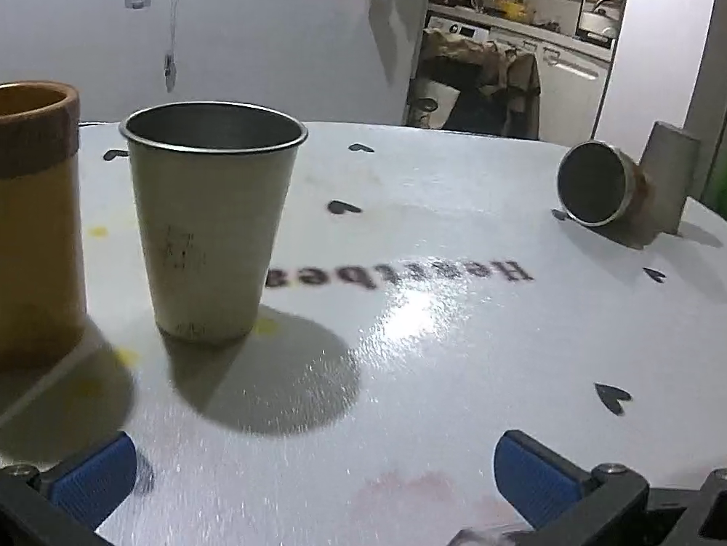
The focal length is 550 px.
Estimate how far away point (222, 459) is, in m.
0.20
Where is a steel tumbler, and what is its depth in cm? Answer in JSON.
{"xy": [211, 222], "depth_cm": 21.3}
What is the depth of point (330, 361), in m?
0.26
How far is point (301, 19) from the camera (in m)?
1.04
